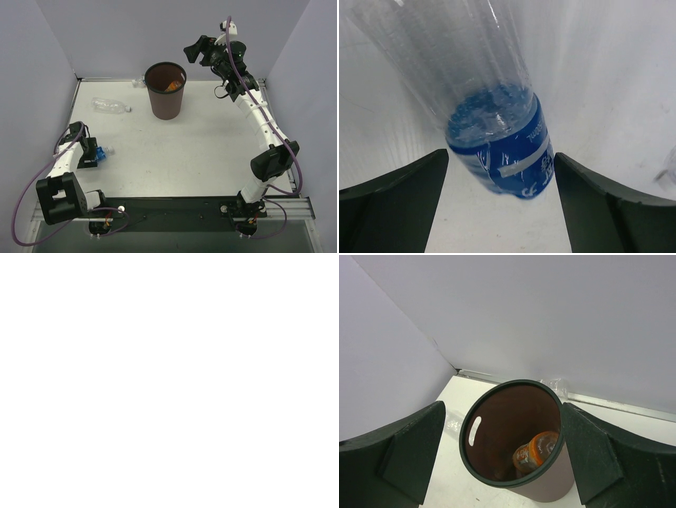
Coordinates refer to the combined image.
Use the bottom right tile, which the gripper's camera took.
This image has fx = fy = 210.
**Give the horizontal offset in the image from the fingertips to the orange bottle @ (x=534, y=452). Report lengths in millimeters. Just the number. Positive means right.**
52

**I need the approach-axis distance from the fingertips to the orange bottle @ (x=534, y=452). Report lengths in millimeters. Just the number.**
55

